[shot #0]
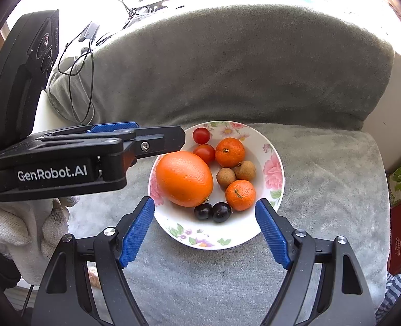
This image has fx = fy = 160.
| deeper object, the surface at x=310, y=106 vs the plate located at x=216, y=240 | The surface at x=310, y=106 |
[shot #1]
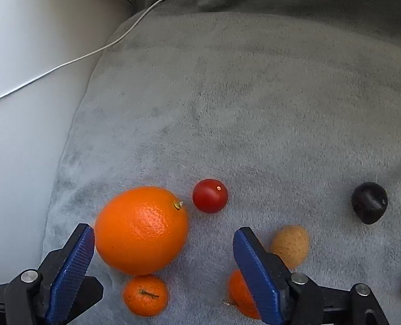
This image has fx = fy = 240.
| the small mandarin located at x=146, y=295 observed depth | 162 mm |
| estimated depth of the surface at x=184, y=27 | 212 mm |
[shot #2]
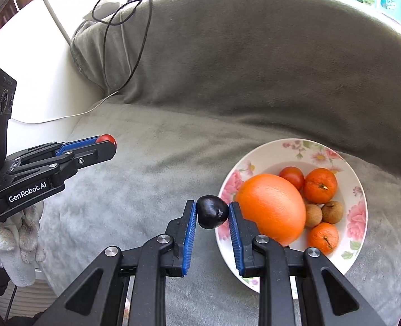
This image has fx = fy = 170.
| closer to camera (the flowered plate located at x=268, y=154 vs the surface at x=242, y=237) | The surface at x=242, y=237 |
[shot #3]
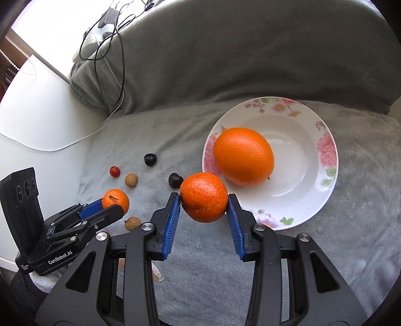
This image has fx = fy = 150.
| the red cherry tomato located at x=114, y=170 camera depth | 305 mm |
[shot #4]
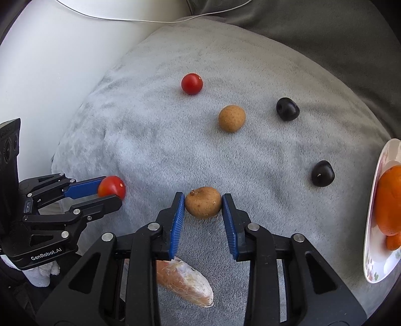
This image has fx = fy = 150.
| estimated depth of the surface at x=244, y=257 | 65 mm |
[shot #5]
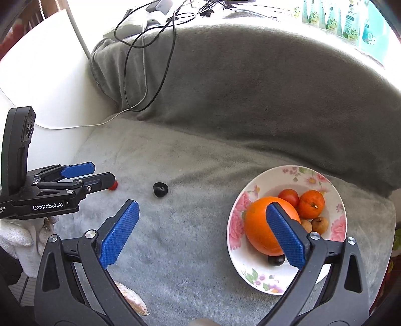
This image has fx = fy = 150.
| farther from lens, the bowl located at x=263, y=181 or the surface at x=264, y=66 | The bowl located at x=263, y=181 |
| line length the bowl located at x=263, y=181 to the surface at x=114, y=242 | 190 mm |
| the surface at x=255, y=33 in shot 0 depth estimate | 145 mm |
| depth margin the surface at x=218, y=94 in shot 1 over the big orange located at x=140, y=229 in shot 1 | 42 mm |
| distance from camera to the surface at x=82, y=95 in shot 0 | 301 mm |
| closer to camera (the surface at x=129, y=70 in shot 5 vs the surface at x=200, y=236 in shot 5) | The surface at x=200, y=236 in shot 5 |
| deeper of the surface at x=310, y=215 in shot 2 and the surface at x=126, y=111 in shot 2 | The surface at x=126, y=111 in shot 2 |
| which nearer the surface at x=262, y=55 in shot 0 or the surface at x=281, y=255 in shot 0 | The surface at x=281, y=255 in shot 0 |
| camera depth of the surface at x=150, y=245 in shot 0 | 205 mm |
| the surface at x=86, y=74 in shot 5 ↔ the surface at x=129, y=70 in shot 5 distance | 177 mm |
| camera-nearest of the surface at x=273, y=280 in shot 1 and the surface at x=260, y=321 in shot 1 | The surface at x=273, y=280 in shot 1 |
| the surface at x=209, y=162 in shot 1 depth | 183 mm |
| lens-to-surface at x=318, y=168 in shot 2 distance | 163 mm |
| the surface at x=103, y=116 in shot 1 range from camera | 248 mm |
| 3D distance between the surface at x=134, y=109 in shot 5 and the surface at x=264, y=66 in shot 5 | 349 mm |
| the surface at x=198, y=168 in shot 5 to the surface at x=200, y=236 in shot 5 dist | 111 mm |
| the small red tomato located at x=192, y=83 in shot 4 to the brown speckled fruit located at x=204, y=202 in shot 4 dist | 126 mm |
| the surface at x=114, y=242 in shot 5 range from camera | 66 mm |
